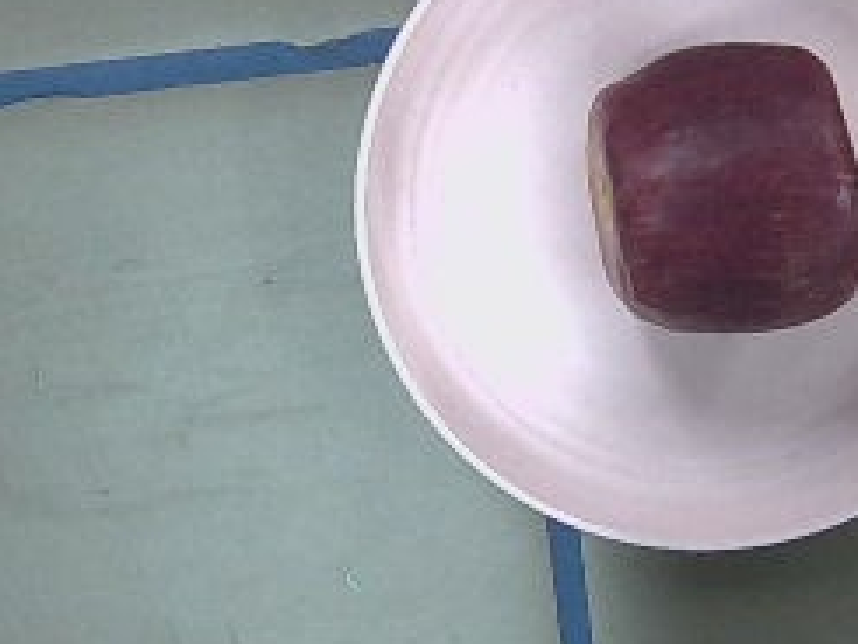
**Suppose you set the apple and the plate near [646, 435] one over the other. Which one could be fully concealed beneath the other, the plate near [646, 435] or the apple?**
the apple

**Which of the plate near [646, 435] or the apple would be the wrong answer to 'which is bigger in real life?'**
the apple

**Would a small pan to the left move the apple closer to the edge of the picture?**
yes

**Turning the photo upside down by flipping it top to bottom, on which side would the apple appear, left or right?**
right

